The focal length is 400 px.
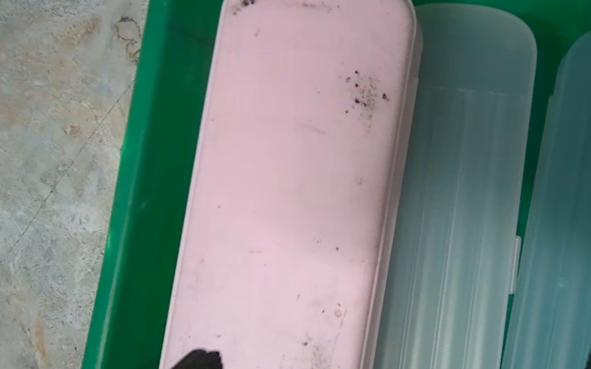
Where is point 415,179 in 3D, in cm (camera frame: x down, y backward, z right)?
(-0.2, -18.0, 5.6)

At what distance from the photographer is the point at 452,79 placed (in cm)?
17.2

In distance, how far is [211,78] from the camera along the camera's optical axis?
0.617ft

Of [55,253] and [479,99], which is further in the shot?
[55,253]

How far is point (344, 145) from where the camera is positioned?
0.162 m

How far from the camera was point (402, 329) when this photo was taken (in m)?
0.184

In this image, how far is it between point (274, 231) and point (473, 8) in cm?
12.8

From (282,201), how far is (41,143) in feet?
0.621

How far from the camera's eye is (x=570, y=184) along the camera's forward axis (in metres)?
0.155

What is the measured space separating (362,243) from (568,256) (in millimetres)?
90

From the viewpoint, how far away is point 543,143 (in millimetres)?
162

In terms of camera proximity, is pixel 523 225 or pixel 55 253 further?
pixel 55 253

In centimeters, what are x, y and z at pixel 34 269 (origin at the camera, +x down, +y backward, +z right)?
(4.6, -29.5, -15.3)

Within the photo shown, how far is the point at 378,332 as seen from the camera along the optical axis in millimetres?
189

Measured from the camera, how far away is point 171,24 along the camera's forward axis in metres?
0.193

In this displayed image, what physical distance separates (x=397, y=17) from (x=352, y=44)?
0.021 m

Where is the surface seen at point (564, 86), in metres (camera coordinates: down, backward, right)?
(-0.040, -0.154, 0.117)

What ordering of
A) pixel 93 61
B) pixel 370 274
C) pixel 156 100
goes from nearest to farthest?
pixel 370 274
pixel 156 100
pixel 93 61

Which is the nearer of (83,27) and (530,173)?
(530,173)

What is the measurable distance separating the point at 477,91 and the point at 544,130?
35 mm

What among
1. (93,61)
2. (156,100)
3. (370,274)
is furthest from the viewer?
(93,61)

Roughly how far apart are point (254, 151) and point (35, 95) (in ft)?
0.601

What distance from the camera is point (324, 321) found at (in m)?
0.167
